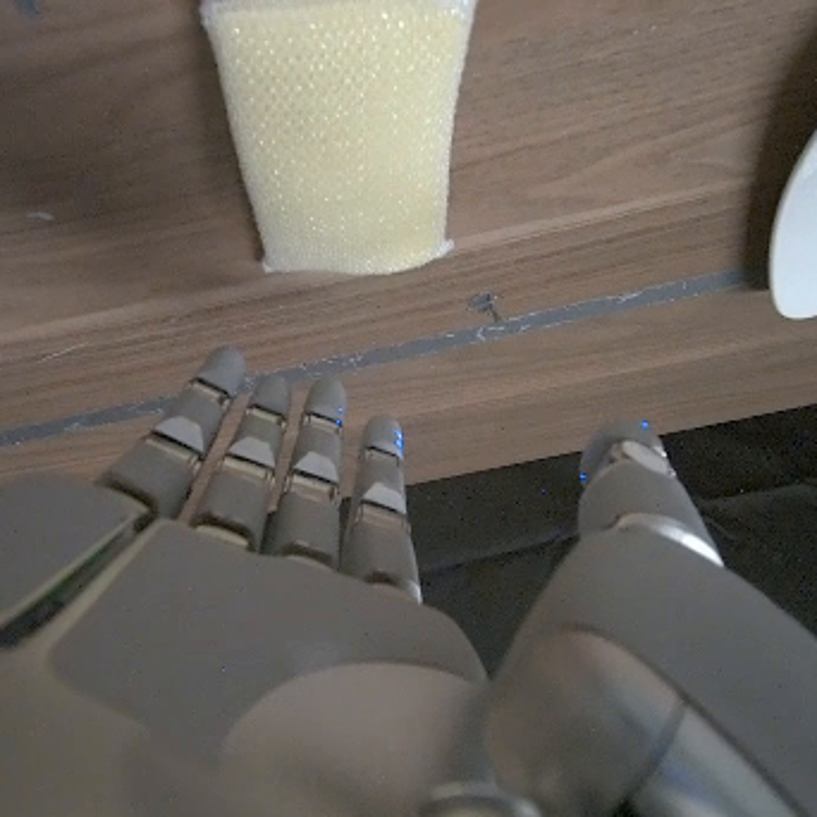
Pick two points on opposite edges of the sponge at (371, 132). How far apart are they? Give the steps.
Real size: about 7.0 cm
Edge pixels: (232, 132), (452, 132)
Apparent size = 452 - 232 = 220 px
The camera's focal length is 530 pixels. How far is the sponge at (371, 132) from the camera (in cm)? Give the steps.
Distance = focal length * real size / apparent size = 530 * 7.0 / 220 = 16.9 cm
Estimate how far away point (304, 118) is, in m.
0.157
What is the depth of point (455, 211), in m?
0.223
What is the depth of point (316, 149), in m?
0.165
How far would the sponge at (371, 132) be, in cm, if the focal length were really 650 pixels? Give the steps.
Distance = focal length * real size / apparent size = 650 * 7.0 / 220 = 20.7 cm
